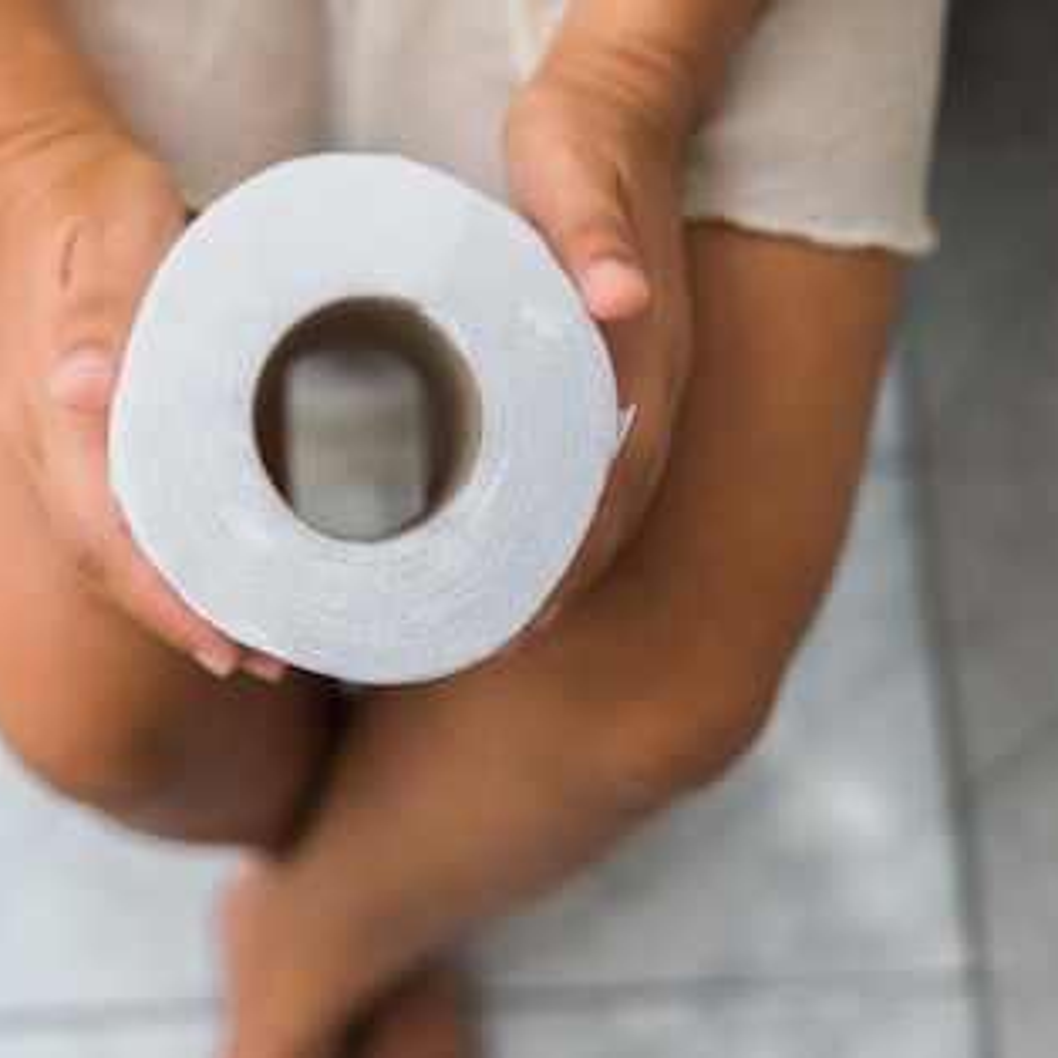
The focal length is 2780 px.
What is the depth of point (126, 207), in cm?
61.9
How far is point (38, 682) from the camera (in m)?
0.708
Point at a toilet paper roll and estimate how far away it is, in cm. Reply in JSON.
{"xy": [466, 365], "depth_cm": 57.9}
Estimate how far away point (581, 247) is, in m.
0.586
